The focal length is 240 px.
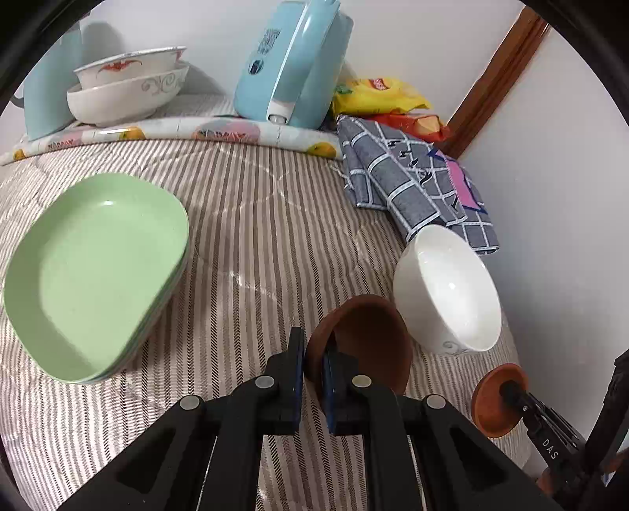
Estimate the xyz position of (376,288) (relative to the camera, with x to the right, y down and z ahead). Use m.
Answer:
(0.060, 0.014, 0.214)

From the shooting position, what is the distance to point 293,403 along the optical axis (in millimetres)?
67

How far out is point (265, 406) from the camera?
2.63 inches

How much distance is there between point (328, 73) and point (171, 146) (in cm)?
22.1

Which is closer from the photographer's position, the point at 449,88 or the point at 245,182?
the point at 245,182

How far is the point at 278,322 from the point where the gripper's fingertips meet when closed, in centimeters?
4.3

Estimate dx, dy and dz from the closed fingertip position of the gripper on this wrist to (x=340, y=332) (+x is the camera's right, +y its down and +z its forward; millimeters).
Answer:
(17, -2, 1)

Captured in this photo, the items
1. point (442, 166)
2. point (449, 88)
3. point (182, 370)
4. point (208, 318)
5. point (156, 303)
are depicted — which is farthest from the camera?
point (449, 88)

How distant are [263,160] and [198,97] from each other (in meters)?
0.230

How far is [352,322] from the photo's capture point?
0.430 feet

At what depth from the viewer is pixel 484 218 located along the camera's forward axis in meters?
0.312

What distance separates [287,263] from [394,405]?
0.484 feet

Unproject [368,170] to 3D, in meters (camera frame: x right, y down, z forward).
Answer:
(0.063, -0.112, 0.243)

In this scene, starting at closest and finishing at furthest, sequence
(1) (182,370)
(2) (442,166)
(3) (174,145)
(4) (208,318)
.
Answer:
(1) (182,370) → (4) (208,318) → (3) (174,145) → (2) (442,166)

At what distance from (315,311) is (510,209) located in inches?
19.17

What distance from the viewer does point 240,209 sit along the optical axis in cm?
20.7

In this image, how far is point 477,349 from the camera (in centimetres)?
14.3

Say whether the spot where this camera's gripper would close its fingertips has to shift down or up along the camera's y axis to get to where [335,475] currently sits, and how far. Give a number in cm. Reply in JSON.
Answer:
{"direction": "down", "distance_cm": 10.2}

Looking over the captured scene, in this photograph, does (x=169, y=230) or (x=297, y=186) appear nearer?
(x=169, y=230)

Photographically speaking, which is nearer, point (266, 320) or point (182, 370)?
point (182, 370)

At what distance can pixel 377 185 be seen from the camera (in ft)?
0.788

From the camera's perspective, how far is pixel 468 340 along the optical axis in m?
0.181

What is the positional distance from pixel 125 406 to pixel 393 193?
284mm

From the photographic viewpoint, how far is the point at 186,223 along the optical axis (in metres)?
0.129

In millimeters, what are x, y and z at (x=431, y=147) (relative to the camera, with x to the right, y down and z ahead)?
(178, -185, 290)

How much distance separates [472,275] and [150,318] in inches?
10.73

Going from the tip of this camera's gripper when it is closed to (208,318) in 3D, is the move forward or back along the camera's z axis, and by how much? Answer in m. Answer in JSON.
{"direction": "forward", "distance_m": 0.020}
